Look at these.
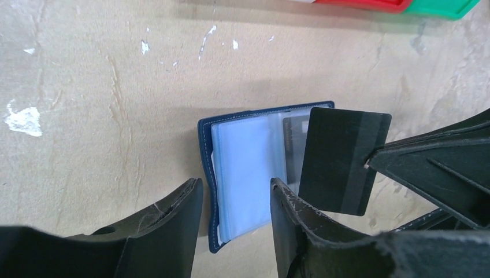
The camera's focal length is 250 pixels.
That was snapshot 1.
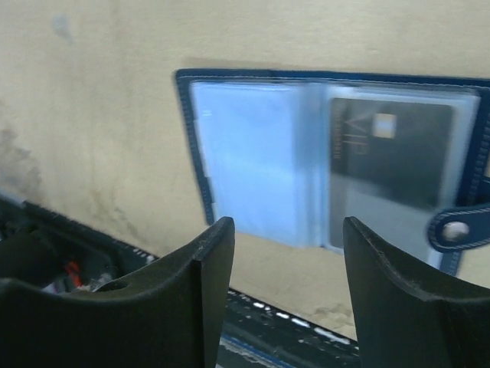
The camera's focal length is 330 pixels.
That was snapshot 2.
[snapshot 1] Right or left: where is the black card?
right
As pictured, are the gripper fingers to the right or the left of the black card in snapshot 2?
left
